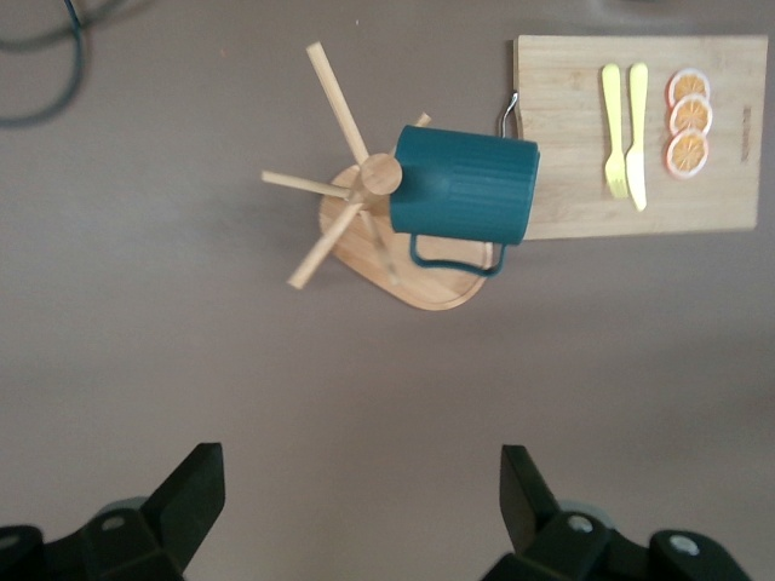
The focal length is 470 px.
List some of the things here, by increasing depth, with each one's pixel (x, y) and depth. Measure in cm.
1. teal mug: [453, 184]; 32.9 cm
2. wooden cutting board: [557, 82]; 56.0 cm
3. yellow knife: [638, 73]; 56.6 cm
4. yellow fork: [615, 168]; 57.8 cm
5. orange slice: [687, 81]; 57.9 cm
6. orange slice: [694, 111]; 58.3 cm
7. orange slice: [687, 153]; 58.8 cm

